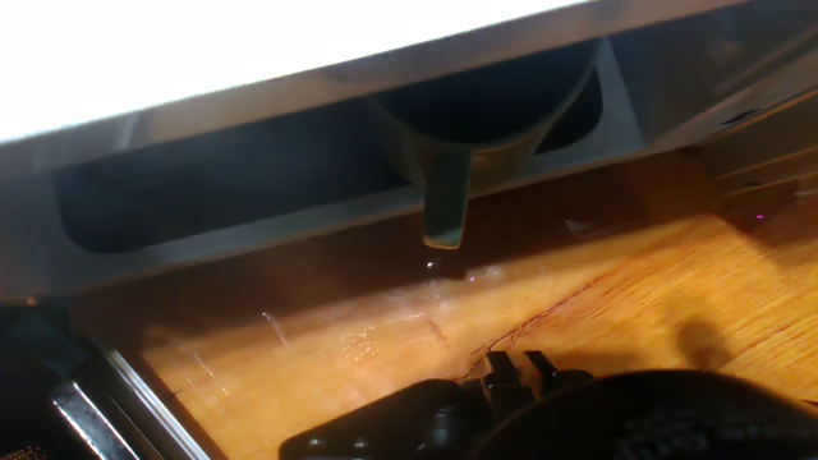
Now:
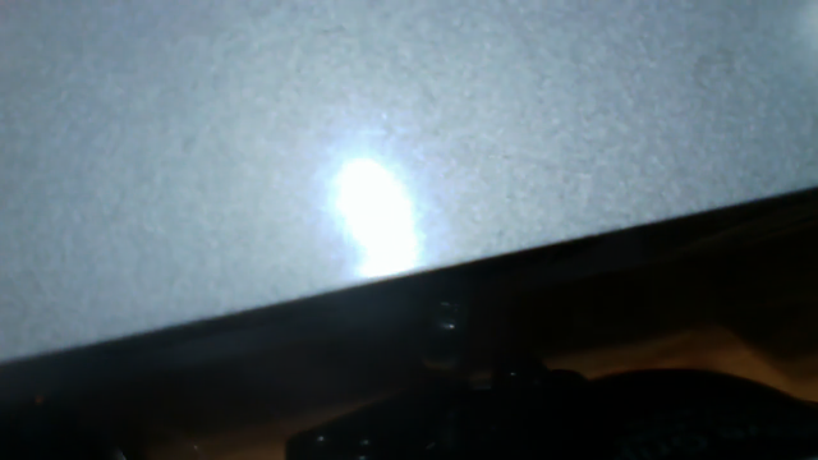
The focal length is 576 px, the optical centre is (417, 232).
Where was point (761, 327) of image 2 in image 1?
[755, 217]
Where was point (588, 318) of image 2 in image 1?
[583, 213]
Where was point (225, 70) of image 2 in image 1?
out of view
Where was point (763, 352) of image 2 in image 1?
[756, 241]
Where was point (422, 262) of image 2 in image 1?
[444, 25]
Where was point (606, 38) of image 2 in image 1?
out of view
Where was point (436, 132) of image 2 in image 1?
out of view
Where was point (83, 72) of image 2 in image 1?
out of view
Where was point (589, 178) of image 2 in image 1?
out of view
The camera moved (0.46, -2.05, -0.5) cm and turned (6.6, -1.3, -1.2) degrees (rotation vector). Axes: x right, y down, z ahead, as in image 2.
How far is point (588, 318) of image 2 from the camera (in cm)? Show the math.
Match in image 1: (583, 213)
Lens distortion: small
With the camera's turn undone = (583, 213) rotated by (-6.6, 1.3, 1.2) degrees = (597, 283)
Parallax in y = 283 - 318 = -35 px
Pixels from centre = 283 - 232 = 51 px
Depth = (focal length * move down - pixels from centre * move ahead) / parallax = (576 * (-2.05) - 51 * (-0.5)) / (-35) = (-1180.8 - (-25.5)) / (-35) = -1155.3 / (-35) = 33.0 cm
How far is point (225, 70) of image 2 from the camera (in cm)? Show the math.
Match in image 1: out of view, so can't triangulate
Depth ≈ 8.1 cm
